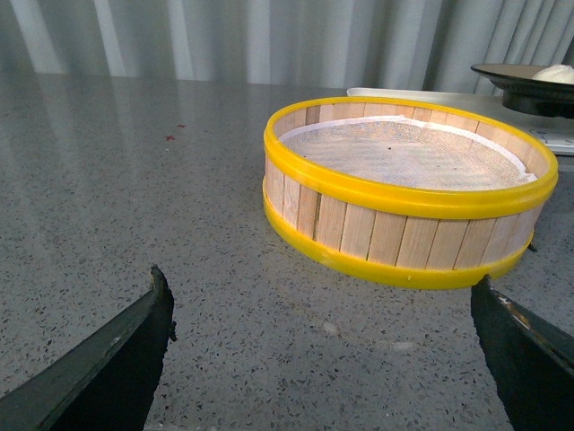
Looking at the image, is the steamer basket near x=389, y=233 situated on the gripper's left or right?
right
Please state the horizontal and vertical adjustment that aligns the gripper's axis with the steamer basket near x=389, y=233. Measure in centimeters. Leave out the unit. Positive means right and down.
(5.1, 4.1)
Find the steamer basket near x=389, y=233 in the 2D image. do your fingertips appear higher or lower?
lower
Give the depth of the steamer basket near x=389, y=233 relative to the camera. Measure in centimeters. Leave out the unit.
20.7
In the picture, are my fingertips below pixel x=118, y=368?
no
